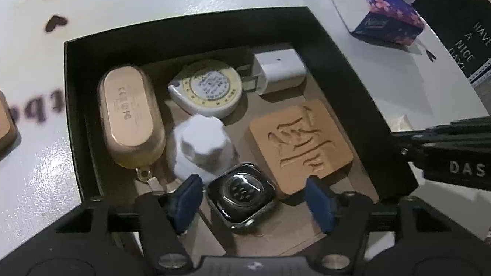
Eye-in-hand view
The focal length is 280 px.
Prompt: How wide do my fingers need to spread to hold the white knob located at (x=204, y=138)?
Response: around 0.028 meters

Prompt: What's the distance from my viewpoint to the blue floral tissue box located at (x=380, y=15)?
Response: around 0.309 meters

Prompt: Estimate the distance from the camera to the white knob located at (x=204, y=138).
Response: around 0.175 meters

